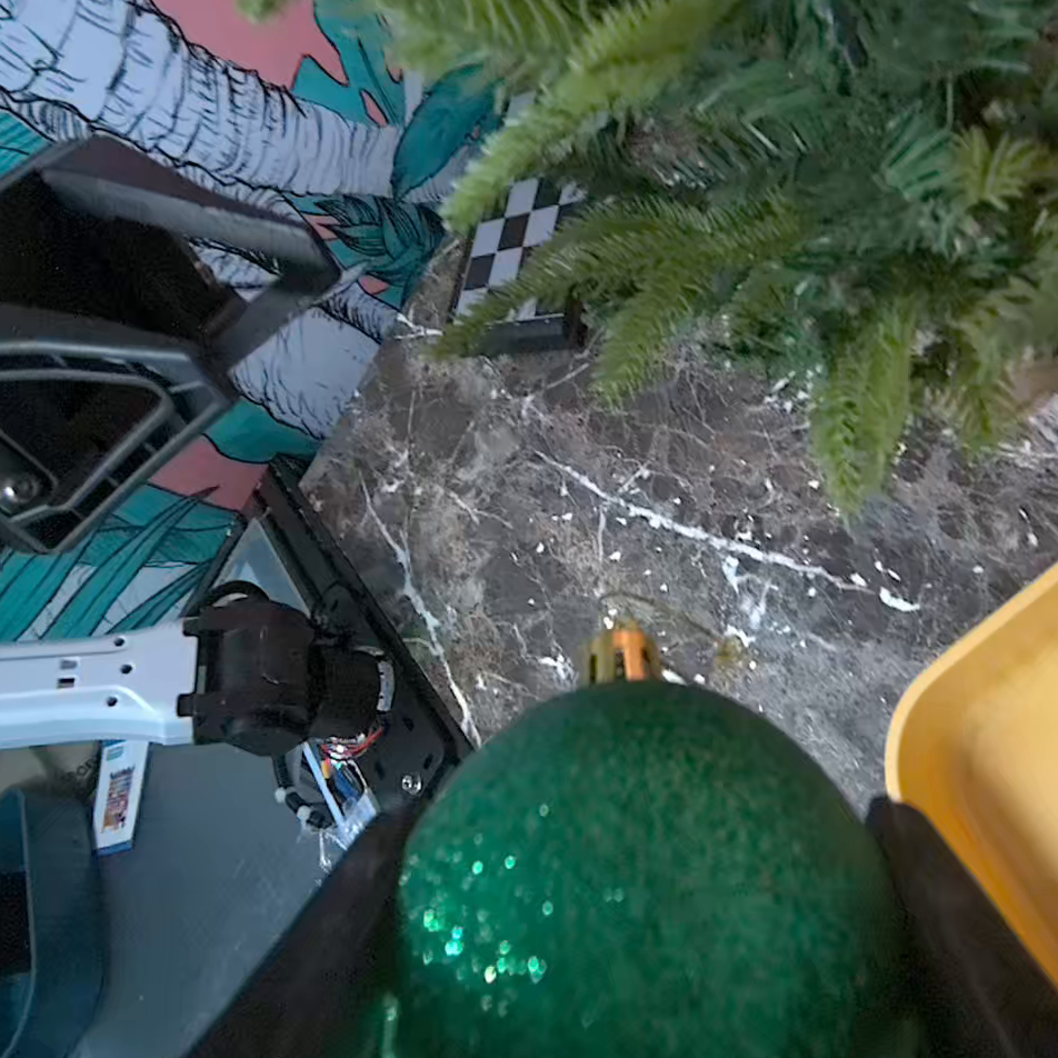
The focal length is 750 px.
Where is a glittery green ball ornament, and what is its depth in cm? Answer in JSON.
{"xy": [646, 895], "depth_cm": 6.5}
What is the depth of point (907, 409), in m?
0.18
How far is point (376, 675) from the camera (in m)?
0.57
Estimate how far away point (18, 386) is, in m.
0.17
